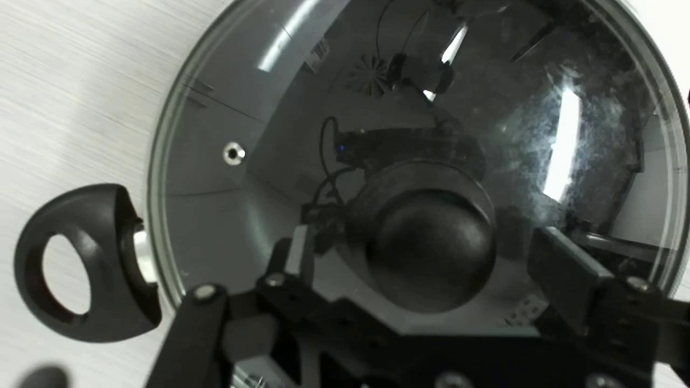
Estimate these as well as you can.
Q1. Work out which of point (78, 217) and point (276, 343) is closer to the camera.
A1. Point (276, 343), I think.

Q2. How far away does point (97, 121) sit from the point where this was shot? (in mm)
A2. Somewhere near 293 mm.

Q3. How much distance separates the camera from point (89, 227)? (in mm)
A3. Roughly 200 mm from the viewpoint.

